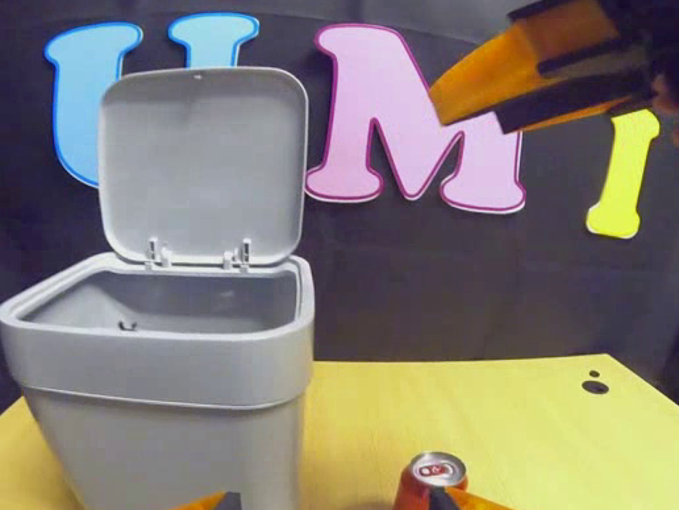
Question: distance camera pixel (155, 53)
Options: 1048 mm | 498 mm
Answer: 498 mm

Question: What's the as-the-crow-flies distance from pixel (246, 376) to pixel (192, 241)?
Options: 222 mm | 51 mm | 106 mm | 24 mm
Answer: 222 mm

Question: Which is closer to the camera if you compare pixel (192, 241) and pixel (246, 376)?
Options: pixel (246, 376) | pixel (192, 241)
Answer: pixel (246, 376)

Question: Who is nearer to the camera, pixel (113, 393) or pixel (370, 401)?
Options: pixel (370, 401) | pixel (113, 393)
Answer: pixel (113, 393)

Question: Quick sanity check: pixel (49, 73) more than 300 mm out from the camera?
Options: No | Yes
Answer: Yes

